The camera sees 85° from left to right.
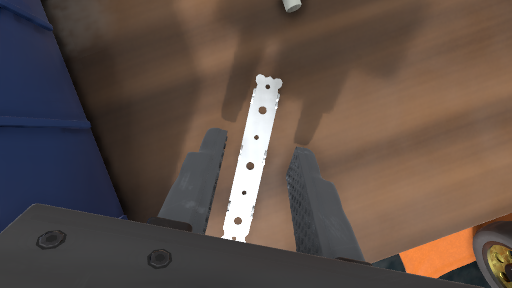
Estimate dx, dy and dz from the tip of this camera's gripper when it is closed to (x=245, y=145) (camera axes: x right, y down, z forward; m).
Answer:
(-0.007, -0.004, 0.018)

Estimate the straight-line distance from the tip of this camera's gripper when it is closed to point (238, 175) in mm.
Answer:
26

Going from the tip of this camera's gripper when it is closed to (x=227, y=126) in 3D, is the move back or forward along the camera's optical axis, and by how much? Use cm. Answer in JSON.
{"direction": "forward", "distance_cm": 1.9}

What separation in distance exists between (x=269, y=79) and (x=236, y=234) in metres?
0.10

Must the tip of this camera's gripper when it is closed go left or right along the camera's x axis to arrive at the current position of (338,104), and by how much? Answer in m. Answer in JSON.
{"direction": "right", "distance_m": 0.050}

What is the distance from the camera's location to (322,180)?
0.402ft

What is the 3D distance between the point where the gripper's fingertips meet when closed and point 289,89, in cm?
4.7

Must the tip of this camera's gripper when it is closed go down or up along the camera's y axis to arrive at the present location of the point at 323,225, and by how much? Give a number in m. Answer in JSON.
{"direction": "down", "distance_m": 0.023}

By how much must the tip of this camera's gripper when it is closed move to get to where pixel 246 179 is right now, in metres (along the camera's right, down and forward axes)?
(-0.007, 0.017, 0.019)

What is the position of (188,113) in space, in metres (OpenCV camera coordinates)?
(-0.041, -0.019, 0.170)

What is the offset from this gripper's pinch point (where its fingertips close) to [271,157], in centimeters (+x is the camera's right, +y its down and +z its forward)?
(0.9, 0.3, 2.0)

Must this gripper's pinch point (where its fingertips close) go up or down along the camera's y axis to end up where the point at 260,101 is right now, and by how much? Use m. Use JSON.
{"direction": "up", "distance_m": 0.031}

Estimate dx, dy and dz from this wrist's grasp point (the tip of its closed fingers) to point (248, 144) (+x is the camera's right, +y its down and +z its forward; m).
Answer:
(-0.006, -0.005, 0.018)

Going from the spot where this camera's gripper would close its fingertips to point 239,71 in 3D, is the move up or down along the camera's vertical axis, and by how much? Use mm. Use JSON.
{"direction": "up", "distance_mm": 49}

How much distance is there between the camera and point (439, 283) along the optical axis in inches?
2.69

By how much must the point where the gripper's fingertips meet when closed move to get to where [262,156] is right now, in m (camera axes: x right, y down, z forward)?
(0.003, 0.002, 0.019)

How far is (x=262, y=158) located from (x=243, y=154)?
12 millimetres

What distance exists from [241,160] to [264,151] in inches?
0.60

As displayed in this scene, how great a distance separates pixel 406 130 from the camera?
17.3 centimetres

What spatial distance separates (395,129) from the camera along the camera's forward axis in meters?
0.17
